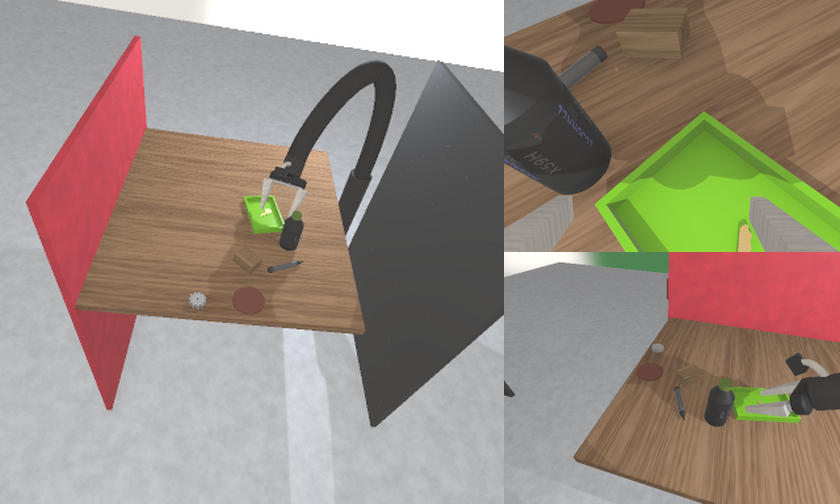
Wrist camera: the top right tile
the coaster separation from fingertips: 328 mm.
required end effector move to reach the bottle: 65 mm left; 40 mm up; 15 mm forward.
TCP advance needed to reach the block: 142 mm.
